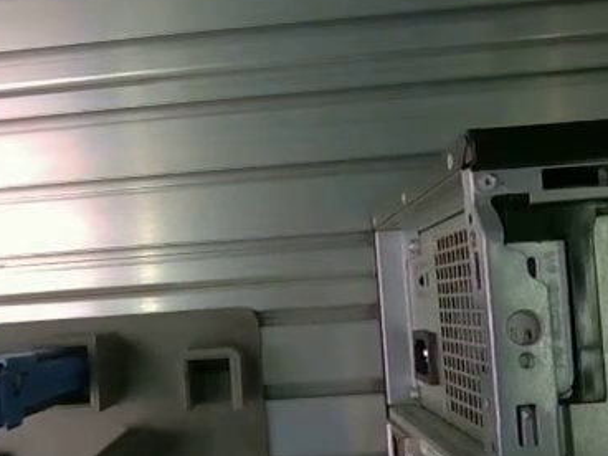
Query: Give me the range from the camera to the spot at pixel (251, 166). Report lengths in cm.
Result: 36.4 cm
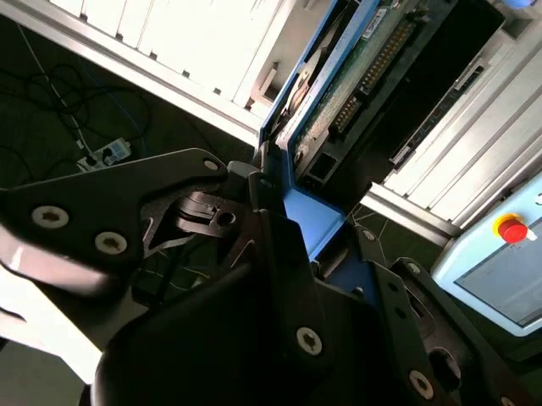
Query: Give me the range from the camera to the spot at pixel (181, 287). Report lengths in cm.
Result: 160.9 cm
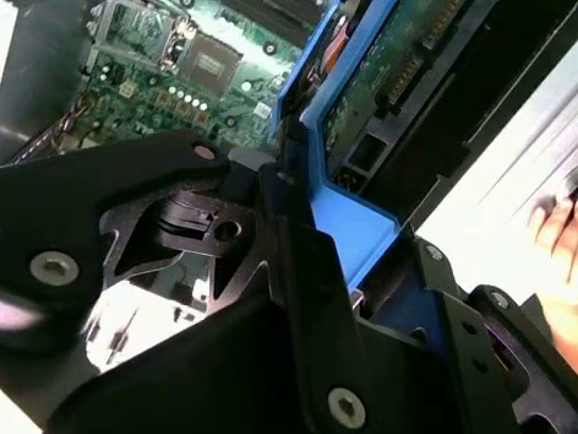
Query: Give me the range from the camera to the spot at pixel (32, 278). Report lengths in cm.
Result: 6.6 cm
